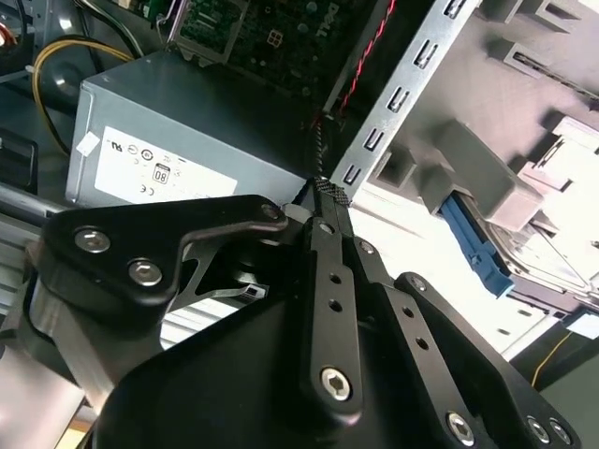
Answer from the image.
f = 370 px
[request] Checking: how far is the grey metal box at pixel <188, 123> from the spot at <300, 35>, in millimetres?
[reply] Estimated: 147 millimetres.
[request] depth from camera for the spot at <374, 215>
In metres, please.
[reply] It's roughly 0.410 metres from the lens.
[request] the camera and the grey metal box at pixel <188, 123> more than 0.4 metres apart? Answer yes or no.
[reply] No.
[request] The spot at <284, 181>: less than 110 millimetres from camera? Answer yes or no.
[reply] No.
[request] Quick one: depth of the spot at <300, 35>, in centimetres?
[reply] Looks like 29.7 centimetres.
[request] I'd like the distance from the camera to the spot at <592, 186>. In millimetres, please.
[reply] Its depth is about 381 millimetres.
